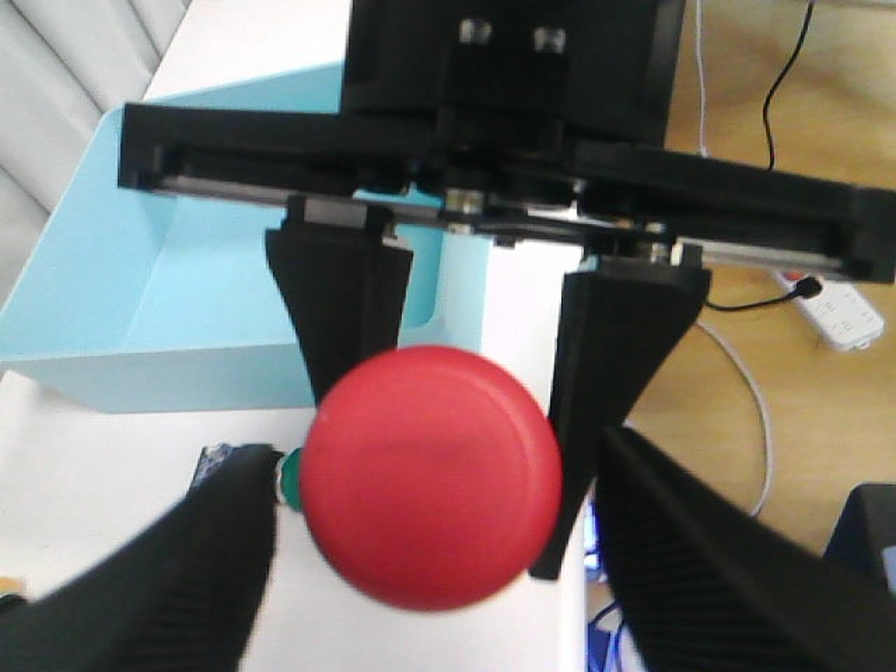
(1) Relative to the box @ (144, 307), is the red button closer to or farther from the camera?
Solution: closer
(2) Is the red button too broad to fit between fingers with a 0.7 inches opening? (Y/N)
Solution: Y
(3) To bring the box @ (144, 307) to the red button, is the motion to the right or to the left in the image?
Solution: right
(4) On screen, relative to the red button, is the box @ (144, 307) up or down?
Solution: up
